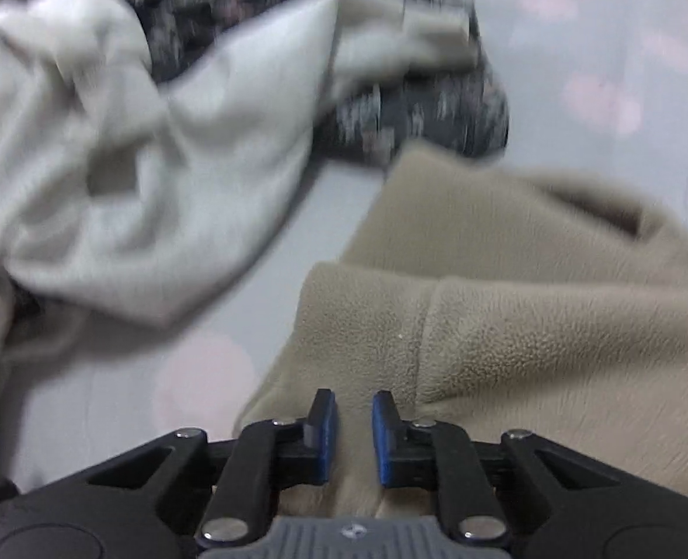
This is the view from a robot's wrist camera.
Compute the depth of pixel x=103, y=426 in camera coordinates. Roughly is fine.
21 centimetres.
Compute the depth of pixel x=135, y=371 in camera coordinates. Roughly is fine.
22 centimetres.
Compute the depth of pixel x=584, y=347 in camera coordinates. Roughly is fine.
12 centimetres.
Compute the depth of pixel x=39, y=390 in camera coordinates. Roughly is fine.
23 centimetres.
Compute the depth of pixel x=179, y=394 in camera coordinates. Roughly is fine.
21 centimetres.
Compute the depth of pixel x=475, y=367 in camera coordinates. Roughly is fine.
12 centimetres.
